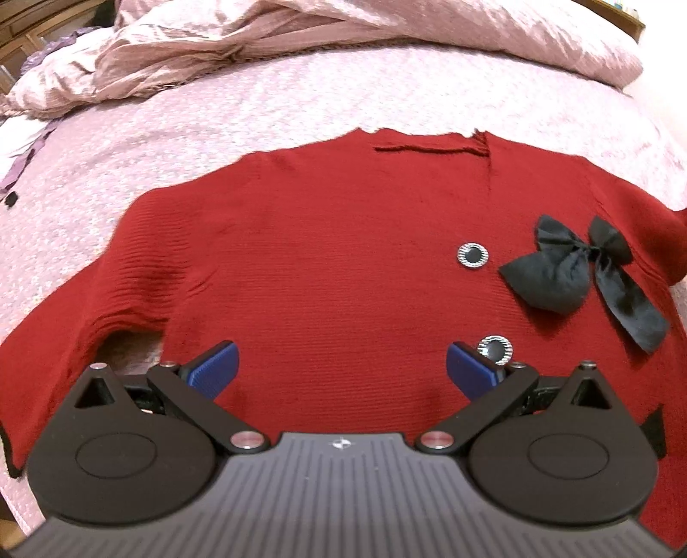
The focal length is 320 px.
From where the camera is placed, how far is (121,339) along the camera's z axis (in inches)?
7.54

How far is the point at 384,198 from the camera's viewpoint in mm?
257

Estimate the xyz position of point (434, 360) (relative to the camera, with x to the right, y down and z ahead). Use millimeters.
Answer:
(54, 54, 180)

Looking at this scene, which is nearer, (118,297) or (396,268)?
(118,297)

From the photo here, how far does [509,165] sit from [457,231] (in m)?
0.119

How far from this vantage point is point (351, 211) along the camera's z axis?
24.9cm

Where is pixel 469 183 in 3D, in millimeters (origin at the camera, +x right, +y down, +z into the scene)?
(115, -79, 271)

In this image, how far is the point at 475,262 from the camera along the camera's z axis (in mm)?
215

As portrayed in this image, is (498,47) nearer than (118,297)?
No

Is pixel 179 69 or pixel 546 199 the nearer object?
pixel 546 199

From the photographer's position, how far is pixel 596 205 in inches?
9.70

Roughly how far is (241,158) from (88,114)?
56.8cm

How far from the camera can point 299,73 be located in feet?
1.462

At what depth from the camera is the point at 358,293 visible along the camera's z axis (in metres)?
0.207

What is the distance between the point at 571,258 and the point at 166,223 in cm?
32.8

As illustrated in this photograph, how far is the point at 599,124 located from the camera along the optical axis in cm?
37.3

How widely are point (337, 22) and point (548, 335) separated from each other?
594mm

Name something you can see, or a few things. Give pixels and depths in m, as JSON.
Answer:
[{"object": "small red knit cardigan", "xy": [335, 258], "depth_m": 0.223}, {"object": "pink bedspread", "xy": [258, 107], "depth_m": 0.388}, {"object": "crumpled pink quilt", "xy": [300, 39], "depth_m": 0.479}, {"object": "black ribbon bow", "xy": [584, 274], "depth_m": 0.202}]
